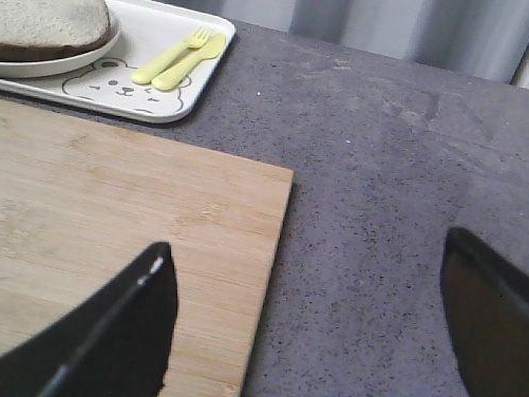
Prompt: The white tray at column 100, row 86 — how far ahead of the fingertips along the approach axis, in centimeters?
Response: 39.5 centimeters.

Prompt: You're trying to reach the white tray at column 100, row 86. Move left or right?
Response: Left.

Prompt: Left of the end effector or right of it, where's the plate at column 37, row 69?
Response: Left.

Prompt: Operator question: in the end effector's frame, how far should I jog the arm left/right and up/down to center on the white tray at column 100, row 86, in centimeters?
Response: Left: 20.4 centimeters, then down: 6.7 centimeters.

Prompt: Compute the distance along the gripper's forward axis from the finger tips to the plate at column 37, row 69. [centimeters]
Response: 37.0 centimeters.

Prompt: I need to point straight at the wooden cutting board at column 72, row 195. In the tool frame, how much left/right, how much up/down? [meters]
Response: Left: 0.165 meters, then down: 0.099 meters.

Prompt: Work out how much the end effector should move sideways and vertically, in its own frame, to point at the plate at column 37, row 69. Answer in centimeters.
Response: Left: 24.9 centimeters, then down: 4.4 centimeters.

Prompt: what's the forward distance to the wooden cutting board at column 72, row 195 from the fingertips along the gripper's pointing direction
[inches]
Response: 8.9 inches.

